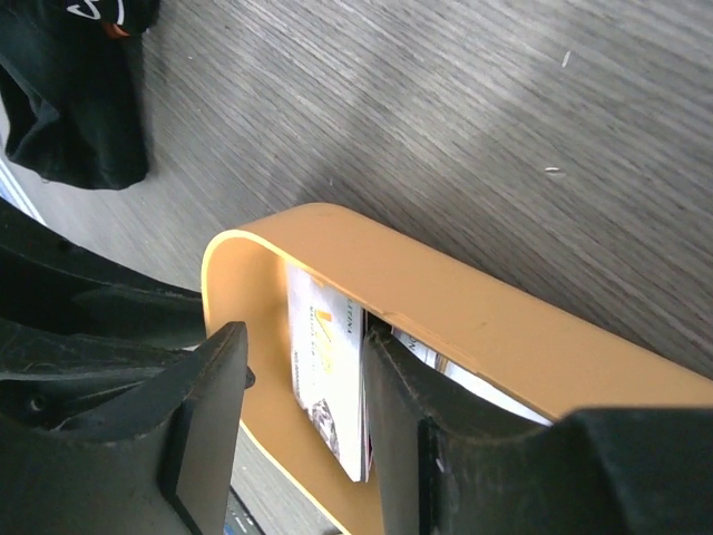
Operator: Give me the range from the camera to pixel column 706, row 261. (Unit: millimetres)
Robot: 107 millimetres
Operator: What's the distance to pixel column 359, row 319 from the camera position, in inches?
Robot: 5.6 inches
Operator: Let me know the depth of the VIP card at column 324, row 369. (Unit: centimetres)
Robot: 17.0 centimetres
